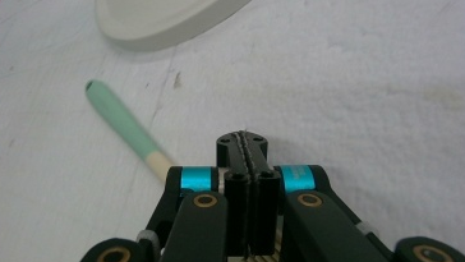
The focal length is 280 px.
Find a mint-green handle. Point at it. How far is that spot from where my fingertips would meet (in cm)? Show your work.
Where the fingertips would meet: at (233, 161), depth: about 11.2 cm
Mint-green handle: at (106, 102), depth: about 18.6 cm
Ahead = object depth - fingertip depth = 18.6 - 11.2 = 7.4 cm
Right of the fingertips: about -7.9 cm
Down from the fingertips: about -3.5 cm
Straight-line distance = sqrt(ahead^2 + right^2 + down^2) = sqrt(7.4^2 + (-7.9)^2 + (-3.5)^2) = 11.4 cm
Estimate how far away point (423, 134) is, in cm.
8.3
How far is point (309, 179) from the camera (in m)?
0.076
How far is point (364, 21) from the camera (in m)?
0.106
